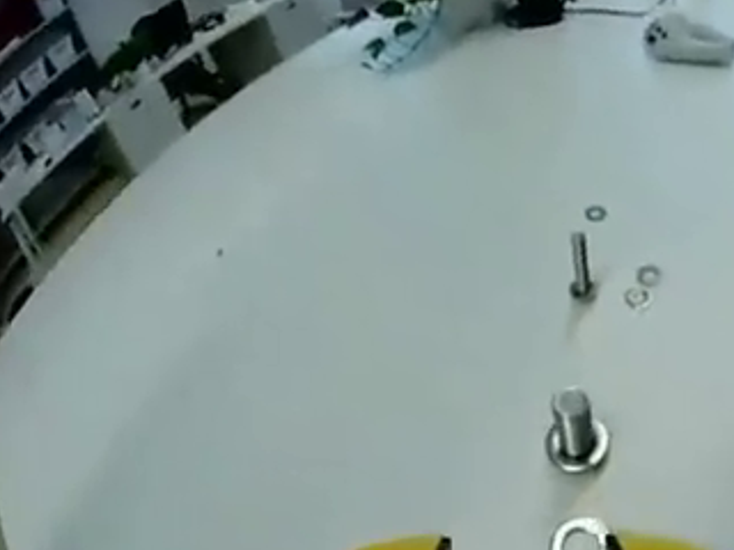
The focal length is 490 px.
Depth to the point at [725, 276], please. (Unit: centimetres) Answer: 29.0 centimeters
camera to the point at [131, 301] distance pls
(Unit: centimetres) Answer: 62.8 centimeters
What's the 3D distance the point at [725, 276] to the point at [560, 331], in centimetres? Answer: 13.9 centimeters
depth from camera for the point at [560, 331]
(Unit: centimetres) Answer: 32.1 centimeters
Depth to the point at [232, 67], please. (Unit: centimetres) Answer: 365.3 centimeters
